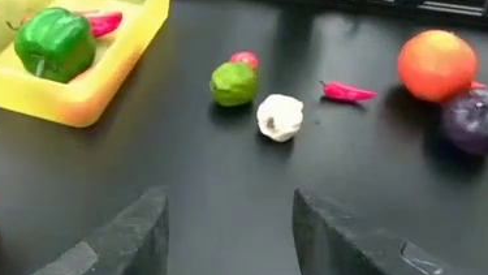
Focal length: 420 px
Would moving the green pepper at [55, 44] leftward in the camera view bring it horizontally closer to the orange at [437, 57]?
no
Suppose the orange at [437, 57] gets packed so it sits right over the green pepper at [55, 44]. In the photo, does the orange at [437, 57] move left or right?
left
